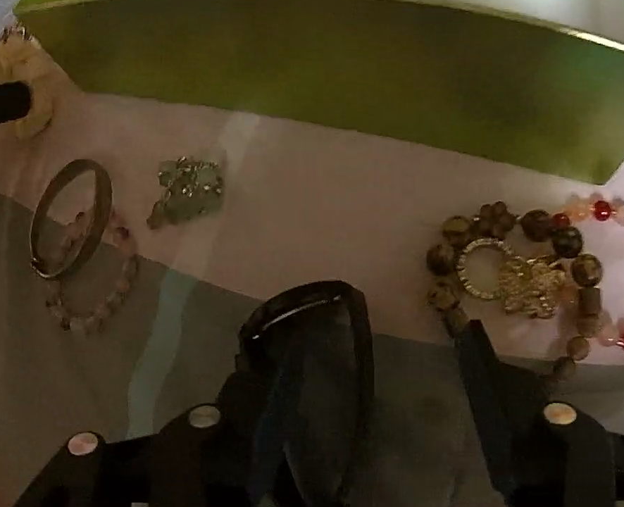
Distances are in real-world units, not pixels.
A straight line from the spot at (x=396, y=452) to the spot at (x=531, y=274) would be 76 mm long.
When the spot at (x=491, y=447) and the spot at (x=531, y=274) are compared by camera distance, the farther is the spot at (x=531, y=274).
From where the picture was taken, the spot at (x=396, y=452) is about 132 mm away.
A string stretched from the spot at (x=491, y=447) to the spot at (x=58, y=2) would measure 218 mm.
